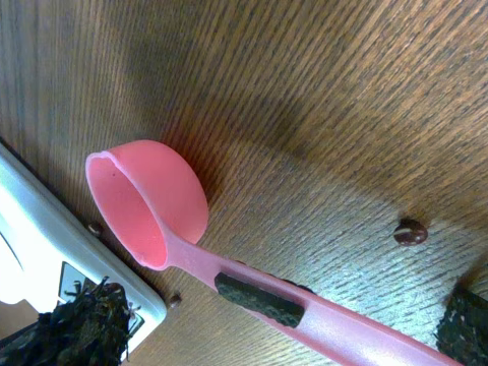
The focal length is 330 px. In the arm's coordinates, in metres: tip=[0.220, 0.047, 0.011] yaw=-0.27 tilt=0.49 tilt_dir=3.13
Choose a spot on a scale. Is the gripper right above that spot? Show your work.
Scale: pixel (35, 250)
Spot straight below the gripper: (322, 253)
Offset right in the picture: about -0.168 m
Offset up in the picture: about -0.053 m
Picture right, in the arm's axes = (cos(yaw), sin(yaw)) = (cos(-0.27), sin(-0.27)) = (0.964, -0.267)
Picture up, in the arm's axes = (-sin(yaw), cos(yaw)) = (0.267, 0.964)
Move = offset right * picture right + offset up * picture up = -0.168 * (0.964, -0.267) + (-0.053) * (0.267, 0.964) = (-0.176, -0.006) m
Target = tip + move = (0.220, 0.047) + (-0.176, -0.006) = (0.044, 0.041) m
Distance to move = sqrt((-0.176)^2 + (-0.006)^2) = 0.176 m
Lined up (within 0.02 m)? 0.176 >= 0.02, so no
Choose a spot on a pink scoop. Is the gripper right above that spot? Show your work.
Pink scoop: pixel (143, 182)
Spot straight below the gripper: (322, 253)
Offset right in the picture: about -0.053 m
Offset up in the picture: about 0.026 m
Picture right, in the arm's axes = (cos(yaw), sin(yaw)) = (cos(-0.27), sin(-0.27)) = (0.964, -0.267)
Picture up, in the arm's axes = (-sin(yaw), cos(yaw)) = (0.267, 0.964)
Move = offset right * picture right + offset up * picture up = -0.053 * (0.964, -0.267) + 0.026 * (0.267, 0.964) = (-0.044, 0.039) m
Target = tip + move = (0.220, 0.047) + (-0.044, 0.039) = (0.176, 0.086) m
Distance to move = sqrt((-0.044)^2 + 0.039^2) = 0.059 m
Lined up (within 0.02 m)? 0.059 >= 0.02, so no
